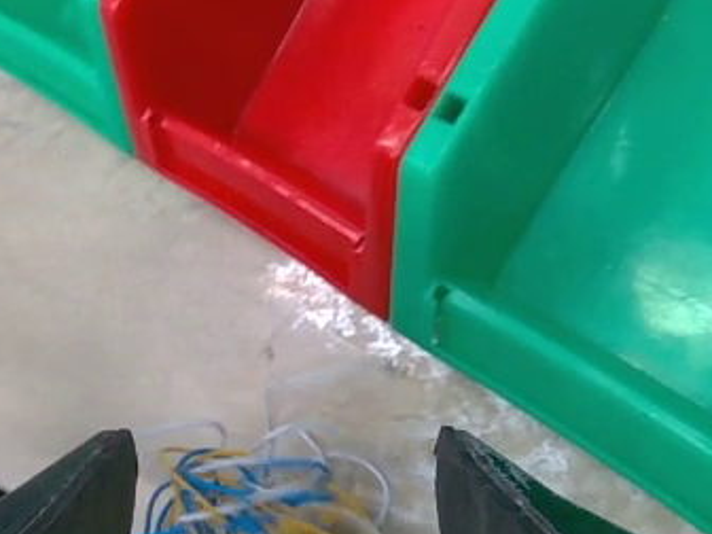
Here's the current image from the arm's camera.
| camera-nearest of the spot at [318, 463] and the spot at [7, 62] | The spot at [318, 463]. |
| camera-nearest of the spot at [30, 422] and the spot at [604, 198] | The spot at [604, 198]. |
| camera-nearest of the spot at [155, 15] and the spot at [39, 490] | The spot at [39, 490]. |
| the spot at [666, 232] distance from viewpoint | 0.251m. |
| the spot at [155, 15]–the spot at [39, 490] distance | 0.199m. |
